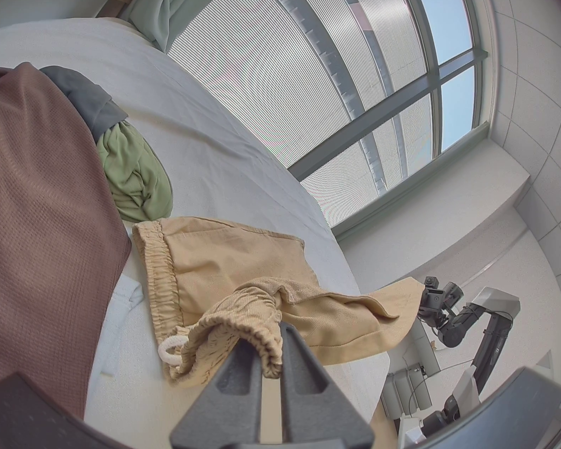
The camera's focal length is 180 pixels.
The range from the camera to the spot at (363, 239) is 216.2 centimetres.
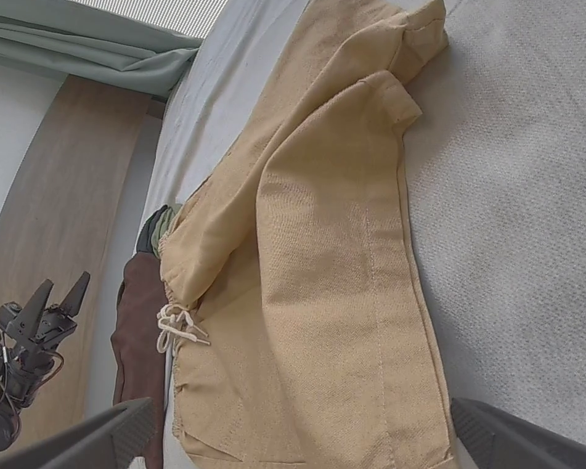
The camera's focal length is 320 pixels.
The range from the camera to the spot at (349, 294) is 15.5 centimetres.
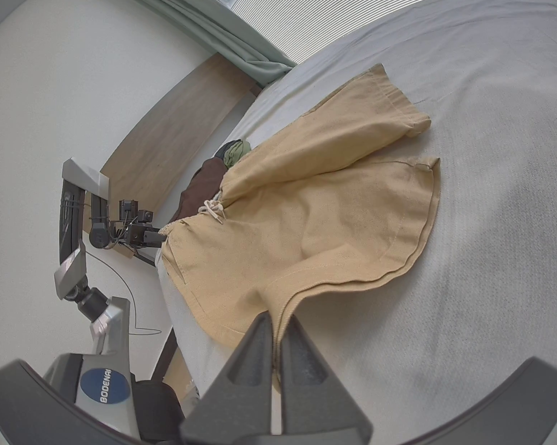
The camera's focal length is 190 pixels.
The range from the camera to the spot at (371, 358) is 10.3 centimetres.
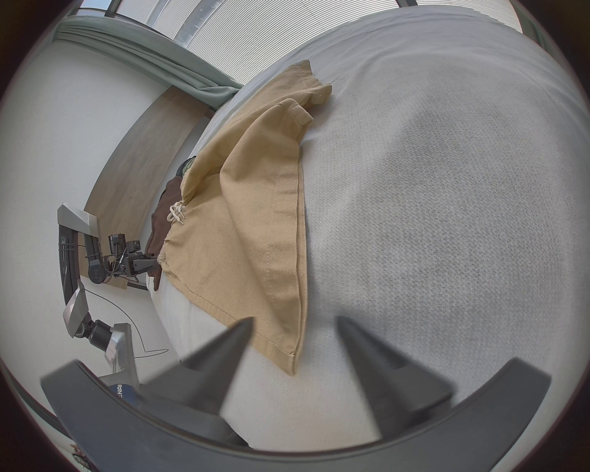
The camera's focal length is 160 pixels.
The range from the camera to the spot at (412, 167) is 7.9 centimetres.
